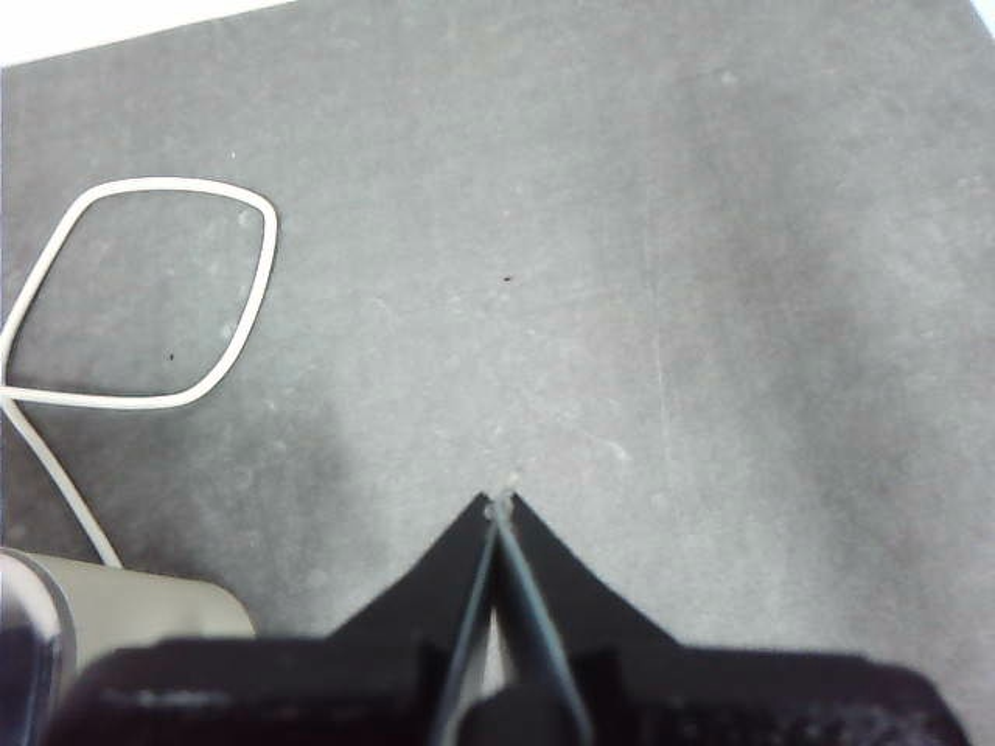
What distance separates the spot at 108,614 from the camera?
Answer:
roughly 10.1 inches
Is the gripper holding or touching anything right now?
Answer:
The gripper doesn't appear to be holding anything.
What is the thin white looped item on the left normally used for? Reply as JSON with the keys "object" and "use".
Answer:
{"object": "white cord or cable", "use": "carrying power or signals to a device"}
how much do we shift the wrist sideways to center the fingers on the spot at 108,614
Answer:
left by 5.8 inches
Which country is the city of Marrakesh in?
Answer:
Morocco
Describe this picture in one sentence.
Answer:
A dark gripper with its tips together points over a worn grey surface, with a looped white cord and part of a pale, rounded object on the left.
